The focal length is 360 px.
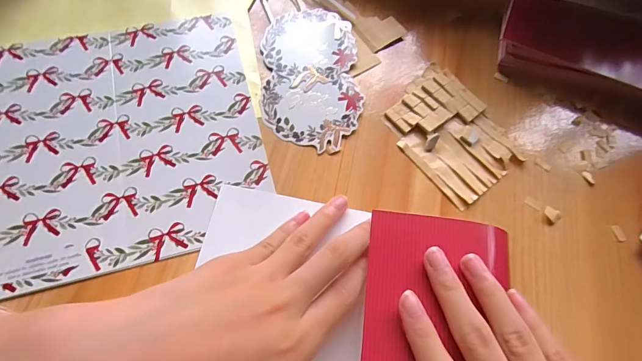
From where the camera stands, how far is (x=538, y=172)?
23.8 cm

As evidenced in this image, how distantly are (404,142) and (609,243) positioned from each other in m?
0.14

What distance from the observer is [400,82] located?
10.30 inches

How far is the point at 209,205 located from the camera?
214 millimetres

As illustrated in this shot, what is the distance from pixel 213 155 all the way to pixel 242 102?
1.68 inches

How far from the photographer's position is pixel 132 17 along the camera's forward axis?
0.27 m

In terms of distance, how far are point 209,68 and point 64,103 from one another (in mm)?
94

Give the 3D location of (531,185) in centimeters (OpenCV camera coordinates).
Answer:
(13.6, 0.3, 23.4)

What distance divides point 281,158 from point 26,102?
16.7 centimetres

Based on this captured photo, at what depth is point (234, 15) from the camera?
27.4 centimetres

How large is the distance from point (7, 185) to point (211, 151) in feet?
0.38

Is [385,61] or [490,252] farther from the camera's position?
[385,61]

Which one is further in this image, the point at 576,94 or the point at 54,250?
the point at 576,94

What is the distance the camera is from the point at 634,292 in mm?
210

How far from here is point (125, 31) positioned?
10.27 inches

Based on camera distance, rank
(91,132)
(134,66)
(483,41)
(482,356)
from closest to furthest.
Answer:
(482,356) → (91,132) → (134,66) → (483,41)

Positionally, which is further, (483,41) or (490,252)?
(483,41)

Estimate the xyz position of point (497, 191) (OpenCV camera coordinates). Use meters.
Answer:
(0.112, 0.007, 0.230)

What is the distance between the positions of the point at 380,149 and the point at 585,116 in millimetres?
154

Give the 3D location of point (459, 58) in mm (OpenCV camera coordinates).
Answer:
(104, -92, 273)

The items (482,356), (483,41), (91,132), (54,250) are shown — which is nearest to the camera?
(482,356)

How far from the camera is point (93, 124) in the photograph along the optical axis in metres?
0.23

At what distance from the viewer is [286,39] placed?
0.876 feet
